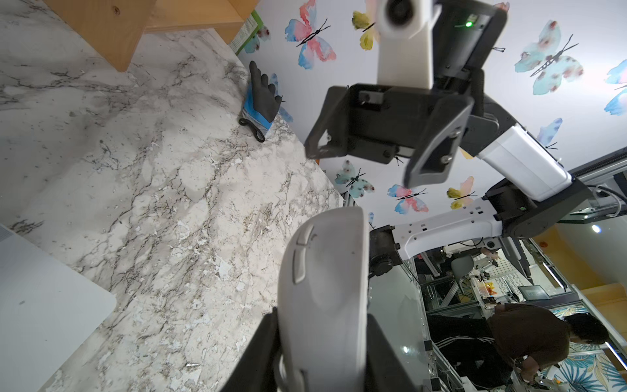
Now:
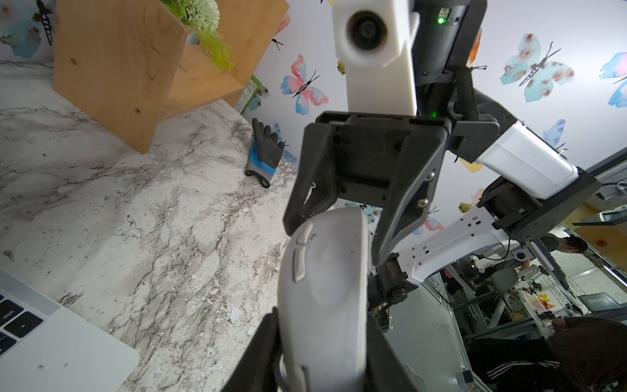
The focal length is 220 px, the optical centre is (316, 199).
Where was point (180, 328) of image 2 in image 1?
[163, 276]
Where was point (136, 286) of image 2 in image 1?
[112, 224]
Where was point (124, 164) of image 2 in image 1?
[95, 78]
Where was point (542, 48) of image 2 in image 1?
[562, 40]
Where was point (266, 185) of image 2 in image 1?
[261, 139]
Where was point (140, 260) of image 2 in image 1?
[116, 195]
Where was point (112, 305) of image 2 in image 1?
[81, 241]
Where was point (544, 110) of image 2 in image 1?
[546, 107]
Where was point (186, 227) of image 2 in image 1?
[172, 167]
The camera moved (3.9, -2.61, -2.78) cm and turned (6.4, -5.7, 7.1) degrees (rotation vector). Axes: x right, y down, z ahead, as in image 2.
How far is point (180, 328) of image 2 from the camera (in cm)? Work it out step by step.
Match in image 1: (163, 276)
Lens distortion: small, but non-square pixels can throw off triangulation
Estimated depth ≈ 28.6 cm
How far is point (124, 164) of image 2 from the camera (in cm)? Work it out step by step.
Match in image 1: (95, 78)
Lens distortion: small, but non-square pixels can throw off triangulation
Estimated depth ≈ 35.7 cm
